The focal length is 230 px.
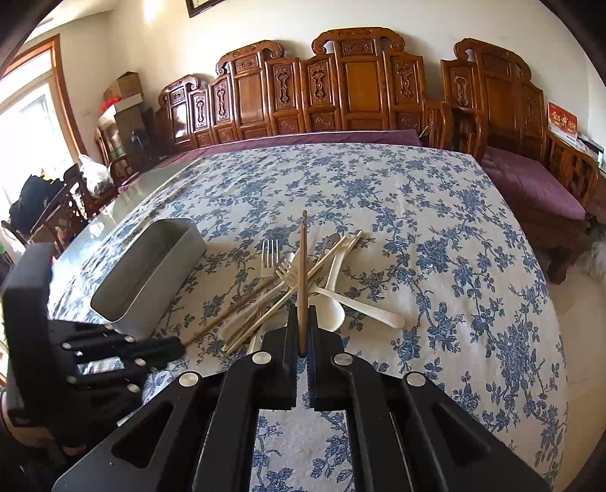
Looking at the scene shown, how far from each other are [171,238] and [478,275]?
0.504 meters

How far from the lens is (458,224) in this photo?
0.310 meters

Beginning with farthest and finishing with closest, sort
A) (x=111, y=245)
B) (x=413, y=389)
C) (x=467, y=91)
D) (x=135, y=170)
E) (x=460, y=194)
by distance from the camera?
(x=135, y=170), (x=467, y=91), (x=111, y=245), (x=460, y=194), (x=413, y=389)

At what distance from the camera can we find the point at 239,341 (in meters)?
0.231

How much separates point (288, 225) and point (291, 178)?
18.1 cm

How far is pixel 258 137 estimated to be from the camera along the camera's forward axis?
1.358 m

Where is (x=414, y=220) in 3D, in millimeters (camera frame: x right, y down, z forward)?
(177, -55, 334)

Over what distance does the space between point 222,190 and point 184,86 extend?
1579 mm

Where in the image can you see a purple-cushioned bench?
(530, 182)

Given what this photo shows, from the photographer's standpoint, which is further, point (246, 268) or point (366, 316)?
point (246, 268)

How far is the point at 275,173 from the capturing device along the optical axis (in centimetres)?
54.6

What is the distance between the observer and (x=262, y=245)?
347 millimetres

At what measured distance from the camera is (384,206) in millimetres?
373

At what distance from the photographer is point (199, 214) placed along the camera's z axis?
0.466 metres

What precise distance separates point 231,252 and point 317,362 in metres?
0.297

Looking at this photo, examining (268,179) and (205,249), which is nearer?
(205,249)

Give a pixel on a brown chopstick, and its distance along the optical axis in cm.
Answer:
(227,312), 26.7 cm

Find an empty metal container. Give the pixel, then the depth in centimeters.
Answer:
(163, 288), 27.7 centimeters

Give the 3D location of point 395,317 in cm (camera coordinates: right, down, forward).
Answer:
(9.7, 6.4, 22.1)

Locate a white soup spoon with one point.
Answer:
(330,310)

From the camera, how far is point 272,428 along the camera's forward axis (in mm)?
163
